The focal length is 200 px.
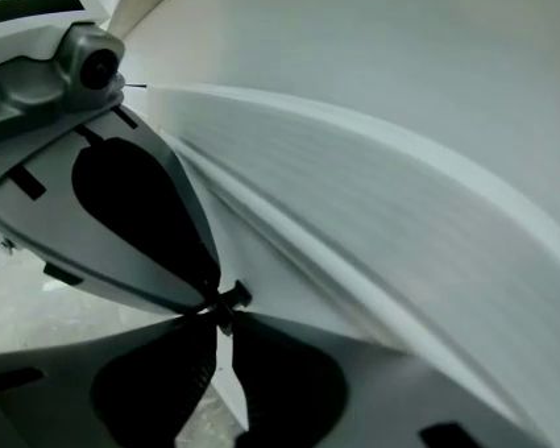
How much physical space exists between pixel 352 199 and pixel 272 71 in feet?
0.194

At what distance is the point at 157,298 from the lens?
8.3 cm

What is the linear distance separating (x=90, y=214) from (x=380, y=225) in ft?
0.359

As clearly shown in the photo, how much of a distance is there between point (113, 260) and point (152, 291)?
0.96 inches

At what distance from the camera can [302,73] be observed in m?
0.061

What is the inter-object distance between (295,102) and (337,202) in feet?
0.122

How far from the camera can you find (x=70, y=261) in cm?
4.9

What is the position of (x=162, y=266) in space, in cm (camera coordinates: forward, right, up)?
(8.7, -5.8, -2.2)

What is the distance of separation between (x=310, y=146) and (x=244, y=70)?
54mm

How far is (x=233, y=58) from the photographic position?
0.078 m

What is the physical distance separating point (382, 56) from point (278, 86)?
0.040m

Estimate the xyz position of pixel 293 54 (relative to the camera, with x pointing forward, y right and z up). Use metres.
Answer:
(0.060, 0.008, 0.062)

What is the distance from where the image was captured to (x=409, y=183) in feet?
0.157

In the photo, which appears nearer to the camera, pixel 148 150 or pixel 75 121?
pixel 75 121

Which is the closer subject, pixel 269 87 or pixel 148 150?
pixel 269 87

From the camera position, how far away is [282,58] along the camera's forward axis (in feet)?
0.208

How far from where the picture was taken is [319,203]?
6.8 cm

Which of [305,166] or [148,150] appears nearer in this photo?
[305,166]

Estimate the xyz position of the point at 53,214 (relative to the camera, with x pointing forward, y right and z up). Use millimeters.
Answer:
(45, -86, 3)

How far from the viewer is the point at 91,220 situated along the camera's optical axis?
0.196 feet

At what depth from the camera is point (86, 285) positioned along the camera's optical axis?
6.0cm
